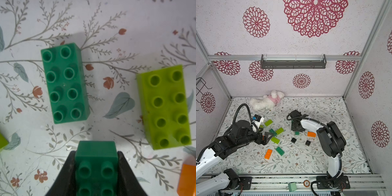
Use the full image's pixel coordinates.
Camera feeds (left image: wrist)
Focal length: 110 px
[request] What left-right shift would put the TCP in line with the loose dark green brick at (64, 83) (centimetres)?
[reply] left 2.9 cm
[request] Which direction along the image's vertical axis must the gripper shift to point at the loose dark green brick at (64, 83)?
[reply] up
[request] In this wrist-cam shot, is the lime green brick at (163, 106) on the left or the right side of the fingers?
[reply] right
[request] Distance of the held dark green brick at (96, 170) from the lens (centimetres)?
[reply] 7.9 cm
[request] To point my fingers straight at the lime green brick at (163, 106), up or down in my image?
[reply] up
